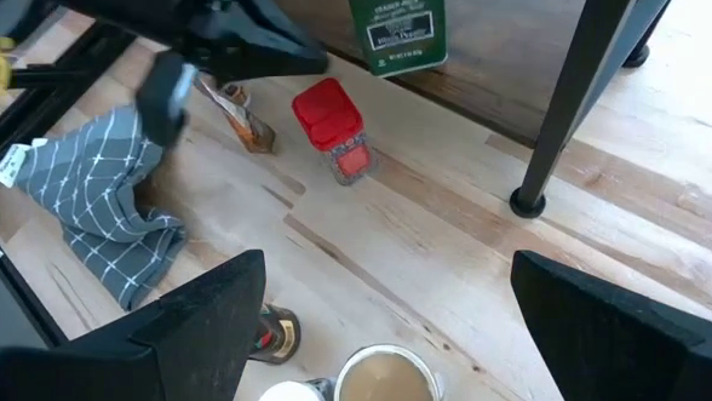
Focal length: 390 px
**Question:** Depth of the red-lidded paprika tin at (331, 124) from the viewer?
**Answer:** approximately 33 centimetres

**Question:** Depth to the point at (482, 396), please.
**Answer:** approximately 30 centimetres

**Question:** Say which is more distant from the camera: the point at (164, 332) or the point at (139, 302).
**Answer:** the point at (139, 302)

